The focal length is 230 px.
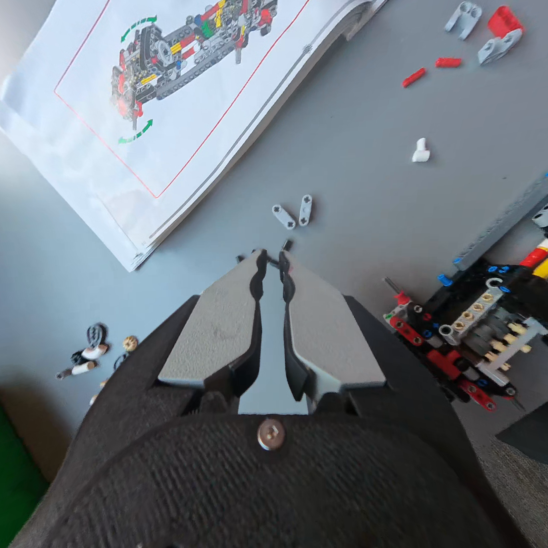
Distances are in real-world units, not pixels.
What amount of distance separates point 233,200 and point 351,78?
0.419ft

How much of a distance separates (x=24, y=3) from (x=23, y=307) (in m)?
0.27

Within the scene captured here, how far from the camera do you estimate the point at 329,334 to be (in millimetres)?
78

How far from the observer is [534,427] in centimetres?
30.6

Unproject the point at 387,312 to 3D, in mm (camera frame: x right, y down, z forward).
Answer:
(91, 31, 185)

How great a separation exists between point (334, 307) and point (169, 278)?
164 millimetres

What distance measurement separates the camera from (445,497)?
0.04m

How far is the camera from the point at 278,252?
0.19 metres

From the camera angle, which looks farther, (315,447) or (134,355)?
(134,355)

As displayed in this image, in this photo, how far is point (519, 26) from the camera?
0.498 ft

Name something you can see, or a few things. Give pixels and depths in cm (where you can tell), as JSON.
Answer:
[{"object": "small black pin", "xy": [273, 262]}, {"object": "grey table", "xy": [370, 154], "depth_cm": 17.7}]

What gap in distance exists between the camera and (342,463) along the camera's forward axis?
4.6 centimetres

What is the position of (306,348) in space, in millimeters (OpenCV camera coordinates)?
(10, 24, 73)

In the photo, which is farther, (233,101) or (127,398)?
(233,101)

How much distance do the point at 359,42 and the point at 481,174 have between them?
133 millimetres

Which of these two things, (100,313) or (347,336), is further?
(100,313)

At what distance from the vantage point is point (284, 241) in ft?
0.62

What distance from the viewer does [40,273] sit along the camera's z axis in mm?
218
